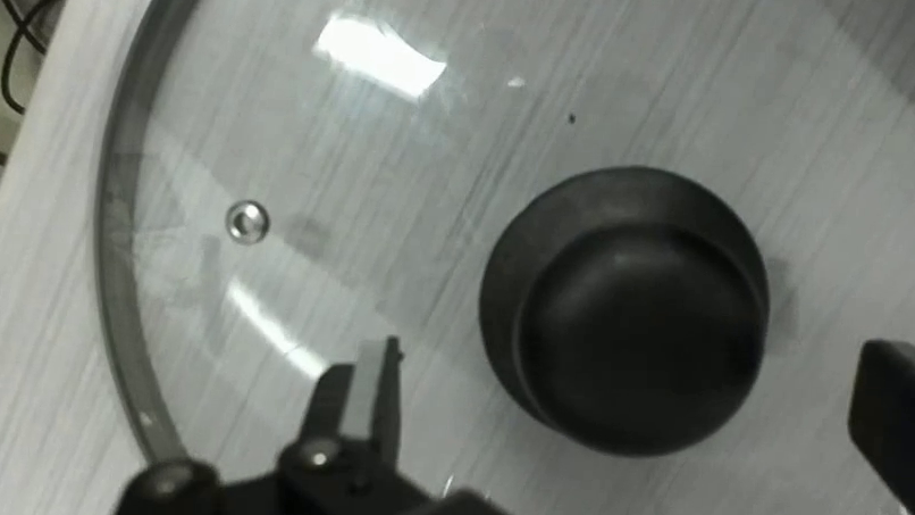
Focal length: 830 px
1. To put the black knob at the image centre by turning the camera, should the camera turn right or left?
Right
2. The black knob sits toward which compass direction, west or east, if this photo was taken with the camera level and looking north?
East
